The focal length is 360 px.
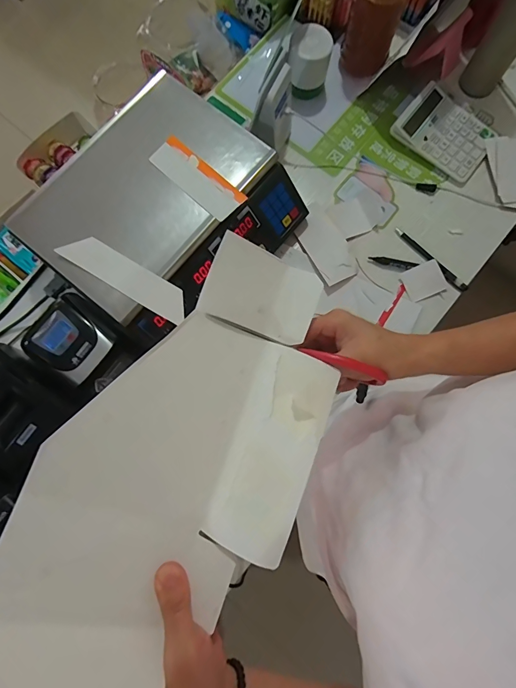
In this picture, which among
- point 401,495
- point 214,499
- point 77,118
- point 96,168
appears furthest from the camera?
point 77,118

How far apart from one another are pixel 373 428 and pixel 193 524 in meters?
0.191

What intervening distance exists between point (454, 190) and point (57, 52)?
1.922 meters

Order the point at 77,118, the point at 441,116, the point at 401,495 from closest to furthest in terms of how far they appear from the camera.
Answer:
1. the point at 401,495
2. the point at 441,116
3. the point at 77,118

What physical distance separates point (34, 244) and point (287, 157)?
45.0 centimetres

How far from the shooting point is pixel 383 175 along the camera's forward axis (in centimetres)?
65.3

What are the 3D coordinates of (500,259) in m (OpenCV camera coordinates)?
(0.899, -0.315, 1.345)

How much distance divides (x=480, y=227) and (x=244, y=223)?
1.365ft

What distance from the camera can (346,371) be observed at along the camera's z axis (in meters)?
0.296

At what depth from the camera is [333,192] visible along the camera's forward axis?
65.1cm

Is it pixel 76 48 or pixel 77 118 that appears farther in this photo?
pixel 76 48

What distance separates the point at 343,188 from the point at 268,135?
161mm

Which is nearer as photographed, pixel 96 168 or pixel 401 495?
pixel 401 495

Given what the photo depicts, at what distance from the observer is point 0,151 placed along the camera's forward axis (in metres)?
1.720

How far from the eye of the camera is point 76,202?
1.714 ft

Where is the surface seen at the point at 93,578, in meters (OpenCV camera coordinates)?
(-0.113, 0.161, 0.249)

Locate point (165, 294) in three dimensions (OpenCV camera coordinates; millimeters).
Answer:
(-127, -67, 496)

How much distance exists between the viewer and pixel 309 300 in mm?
312

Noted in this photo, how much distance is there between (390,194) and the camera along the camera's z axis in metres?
0.646

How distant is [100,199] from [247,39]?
52.6 cm

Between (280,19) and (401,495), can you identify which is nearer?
(401,495)

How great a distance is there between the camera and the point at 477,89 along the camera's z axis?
0.669 metres

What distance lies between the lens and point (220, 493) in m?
0.279
